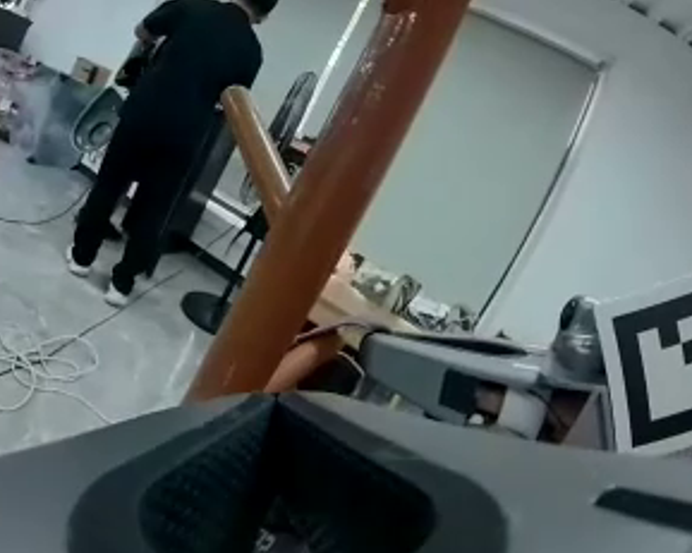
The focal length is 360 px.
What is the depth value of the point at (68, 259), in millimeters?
Around 1492 mm.
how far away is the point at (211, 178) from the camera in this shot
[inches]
Around 89.1 in.
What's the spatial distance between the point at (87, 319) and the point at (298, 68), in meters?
Around 2.223 m.
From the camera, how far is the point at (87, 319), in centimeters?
Around 127.0 cm.
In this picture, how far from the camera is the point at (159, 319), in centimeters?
Around 159.5 cm.
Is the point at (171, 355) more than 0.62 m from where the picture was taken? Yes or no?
Yes.
